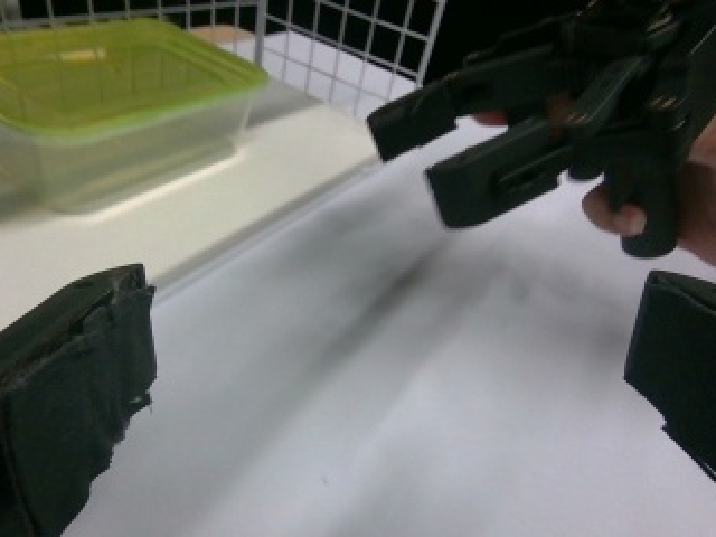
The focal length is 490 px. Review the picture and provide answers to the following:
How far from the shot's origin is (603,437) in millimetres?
221

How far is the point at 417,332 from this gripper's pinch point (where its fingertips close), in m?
0.136

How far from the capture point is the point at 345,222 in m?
0.306

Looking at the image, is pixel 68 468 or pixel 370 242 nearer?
pixel 68 468

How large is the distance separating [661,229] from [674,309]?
0.177m

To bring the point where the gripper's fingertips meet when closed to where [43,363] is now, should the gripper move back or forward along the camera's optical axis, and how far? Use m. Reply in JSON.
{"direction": "back", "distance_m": 0.056}

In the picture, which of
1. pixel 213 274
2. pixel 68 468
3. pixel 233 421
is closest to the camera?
pixel 68 468

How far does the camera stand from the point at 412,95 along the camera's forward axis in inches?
8.78

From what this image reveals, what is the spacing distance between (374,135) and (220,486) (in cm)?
15.8

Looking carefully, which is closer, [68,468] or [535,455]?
[68,468]

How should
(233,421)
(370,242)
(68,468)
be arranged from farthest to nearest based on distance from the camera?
(370,242)
(233,421)
(68,468)

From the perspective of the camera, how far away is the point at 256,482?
6.69 inches

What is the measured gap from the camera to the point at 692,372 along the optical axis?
0.079 meters

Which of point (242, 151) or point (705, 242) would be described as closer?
point (705, 242)

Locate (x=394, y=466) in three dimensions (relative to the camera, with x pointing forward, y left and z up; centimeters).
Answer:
(18.7, -1.4, -7.6)

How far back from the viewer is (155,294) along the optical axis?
0.713 feet

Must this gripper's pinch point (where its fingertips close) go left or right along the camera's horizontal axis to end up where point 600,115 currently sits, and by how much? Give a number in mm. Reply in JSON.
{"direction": "right", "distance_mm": 69}

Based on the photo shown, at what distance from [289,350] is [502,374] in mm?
103

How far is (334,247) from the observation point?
0.283 meters

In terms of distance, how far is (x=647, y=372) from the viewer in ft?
0.285

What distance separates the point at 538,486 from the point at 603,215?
0.412 feet

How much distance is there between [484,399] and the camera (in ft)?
0.730

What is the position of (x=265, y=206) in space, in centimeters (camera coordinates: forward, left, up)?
(27.4, 5.3, 3.5)

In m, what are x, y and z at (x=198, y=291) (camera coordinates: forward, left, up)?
(0.232, 0.077, -0.011)

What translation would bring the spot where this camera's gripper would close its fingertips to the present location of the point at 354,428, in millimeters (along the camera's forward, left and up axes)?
(82, 8, -57)

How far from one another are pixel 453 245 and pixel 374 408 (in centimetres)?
14.3

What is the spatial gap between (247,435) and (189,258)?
0.298 ft
